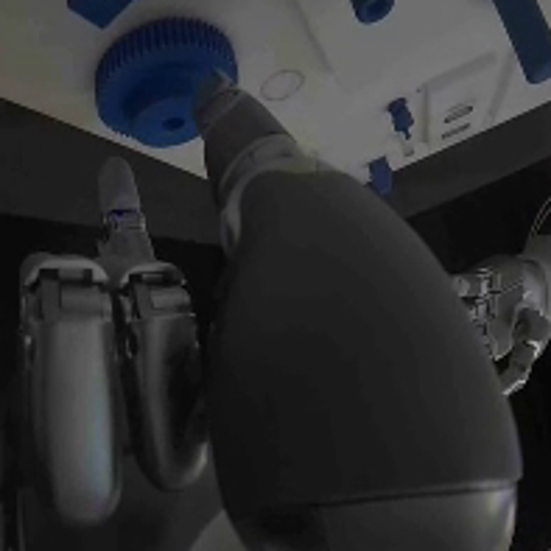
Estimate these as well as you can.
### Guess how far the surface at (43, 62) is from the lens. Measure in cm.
11.2

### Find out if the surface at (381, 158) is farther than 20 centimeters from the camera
Yes

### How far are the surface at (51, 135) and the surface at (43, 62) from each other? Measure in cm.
5.8

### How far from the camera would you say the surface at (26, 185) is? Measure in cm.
19.8

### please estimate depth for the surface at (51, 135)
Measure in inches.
6.4

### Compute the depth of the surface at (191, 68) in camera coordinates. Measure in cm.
12.6

